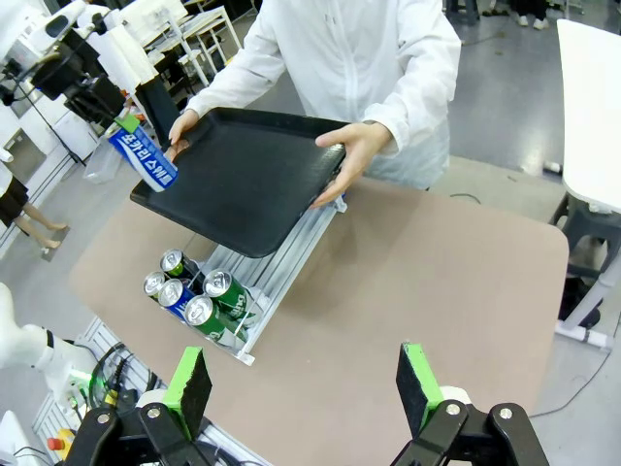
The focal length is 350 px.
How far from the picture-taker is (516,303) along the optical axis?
0.522 meters

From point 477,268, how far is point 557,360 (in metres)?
1.112

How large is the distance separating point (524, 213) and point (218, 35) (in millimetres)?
4341

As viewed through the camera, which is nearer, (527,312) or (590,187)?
(527,312)

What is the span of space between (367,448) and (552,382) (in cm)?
121.7

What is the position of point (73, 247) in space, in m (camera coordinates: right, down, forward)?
(-2.076, 0.040, 2.593)

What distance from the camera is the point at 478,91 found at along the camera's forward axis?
7.351 ft

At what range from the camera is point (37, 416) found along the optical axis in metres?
0.812

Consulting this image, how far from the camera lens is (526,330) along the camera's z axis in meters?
0.492

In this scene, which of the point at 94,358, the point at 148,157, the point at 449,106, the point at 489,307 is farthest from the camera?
the point at 449,106

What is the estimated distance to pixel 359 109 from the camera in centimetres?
70.5

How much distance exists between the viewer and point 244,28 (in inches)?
171.10

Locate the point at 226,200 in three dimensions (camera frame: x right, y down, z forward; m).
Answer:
(-0.144, -0.071, 0.583)

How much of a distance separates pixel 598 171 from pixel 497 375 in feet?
1.812

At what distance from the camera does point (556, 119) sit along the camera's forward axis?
1.889 metres

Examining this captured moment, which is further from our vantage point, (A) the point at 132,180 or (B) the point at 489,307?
(A) the point at 132,180

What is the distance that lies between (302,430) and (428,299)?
0.993 ft

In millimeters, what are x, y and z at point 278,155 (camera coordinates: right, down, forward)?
(-58, -154, 615)

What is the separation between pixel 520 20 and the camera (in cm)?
273.4

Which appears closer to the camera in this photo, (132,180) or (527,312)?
(527,312)

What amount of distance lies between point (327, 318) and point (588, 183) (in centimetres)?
64.7

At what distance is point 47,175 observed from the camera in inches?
133.68

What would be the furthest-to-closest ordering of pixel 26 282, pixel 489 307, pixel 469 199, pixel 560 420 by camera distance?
pixel 26 282 > pixel 469 199 > pixel 560 420 > pixel 489 307
